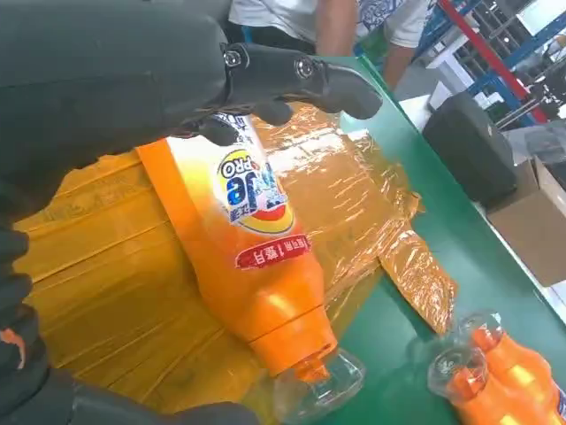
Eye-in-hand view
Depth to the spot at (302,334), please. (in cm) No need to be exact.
Roughly 23 cm.
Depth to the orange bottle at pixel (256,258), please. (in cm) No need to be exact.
Roughly 23 cm.
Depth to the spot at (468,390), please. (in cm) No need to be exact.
Roughly 35 cm.
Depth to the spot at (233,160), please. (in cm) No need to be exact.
Roughly 25 cm.
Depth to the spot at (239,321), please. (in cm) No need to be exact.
Roughly 23 cm.
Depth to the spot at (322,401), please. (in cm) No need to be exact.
Roughly 22 cm.
